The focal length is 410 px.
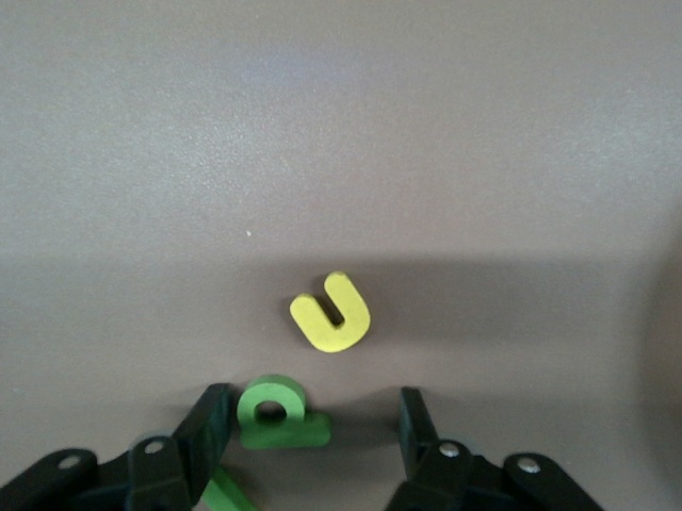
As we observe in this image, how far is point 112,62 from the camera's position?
143mm

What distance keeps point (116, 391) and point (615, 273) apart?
19.0 centimetres

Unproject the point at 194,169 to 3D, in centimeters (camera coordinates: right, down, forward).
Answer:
(-5.3, -3.1, 14.6)

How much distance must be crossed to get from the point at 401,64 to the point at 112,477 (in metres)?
0.154

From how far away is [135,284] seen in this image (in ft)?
0.490

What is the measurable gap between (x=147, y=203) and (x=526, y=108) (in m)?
0.140

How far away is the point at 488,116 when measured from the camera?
14.6 cm

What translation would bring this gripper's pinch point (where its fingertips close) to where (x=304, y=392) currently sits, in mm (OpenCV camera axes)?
(-4, -9, -11)

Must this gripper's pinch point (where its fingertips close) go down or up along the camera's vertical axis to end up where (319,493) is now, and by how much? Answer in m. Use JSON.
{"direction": "down", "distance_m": 0.031}

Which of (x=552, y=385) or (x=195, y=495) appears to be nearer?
(x=195, y=495)

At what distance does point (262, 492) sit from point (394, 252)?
0.104 meters

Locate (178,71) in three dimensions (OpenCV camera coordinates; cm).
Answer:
(-5.8, -6.5, 14.4)

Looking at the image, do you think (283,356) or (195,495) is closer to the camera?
(195,495)

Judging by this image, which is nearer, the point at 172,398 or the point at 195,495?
the point at 195,495

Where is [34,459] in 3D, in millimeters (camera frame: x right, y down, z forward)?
(-116, 76, 154)

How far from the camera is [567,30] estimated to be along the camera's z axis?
0.144 metres

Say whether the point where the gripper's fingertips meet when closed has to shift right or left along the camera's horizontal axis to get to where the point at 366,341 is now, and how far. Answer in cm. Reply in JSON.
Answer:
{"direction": "right", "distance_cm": 1.9}

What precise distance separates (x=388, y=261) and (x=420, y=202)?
24mm

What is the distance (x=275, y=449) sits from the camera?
15.5cm

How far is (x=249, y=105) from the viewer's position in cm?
14.5

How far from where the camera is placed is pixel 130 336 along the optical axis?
5.94 inches

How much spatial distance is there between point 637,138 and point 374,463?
6.04 inches

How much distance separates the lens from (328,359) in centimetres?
15.2

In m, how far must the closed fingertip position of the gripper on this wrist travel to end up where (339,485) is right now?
0.030

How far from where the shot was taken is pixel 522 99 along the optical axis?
145 millimetres
